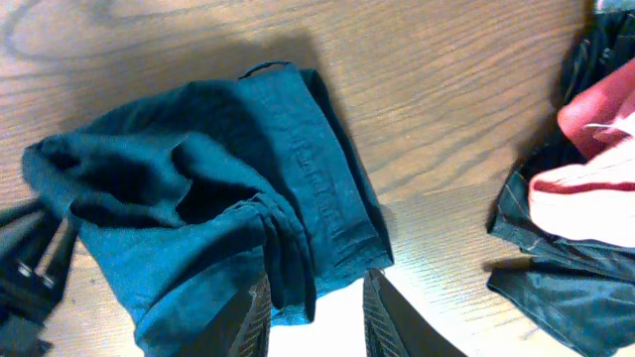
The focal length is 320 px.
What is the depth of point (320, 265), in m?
0.295
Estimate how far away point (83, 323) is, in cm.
37.8
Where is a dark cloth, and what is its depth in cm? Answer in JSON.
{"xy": [208, 184], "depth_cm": 29.5}
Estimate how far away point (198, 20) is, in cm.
30.3
